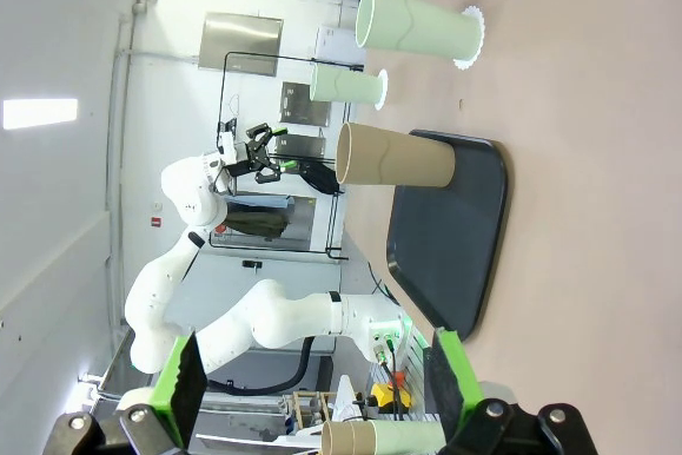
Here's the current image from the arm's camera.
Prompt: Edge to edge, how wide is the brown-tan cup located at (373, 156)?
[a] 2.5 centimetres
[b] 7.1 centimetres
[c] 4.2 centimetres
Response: b

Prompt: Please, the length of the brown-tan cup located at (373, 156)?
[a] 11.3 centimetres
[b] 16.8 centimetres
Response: b

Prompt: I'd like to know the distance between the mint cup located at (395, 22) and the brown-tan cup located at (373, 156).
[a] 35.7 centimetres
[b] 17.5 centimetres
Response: b

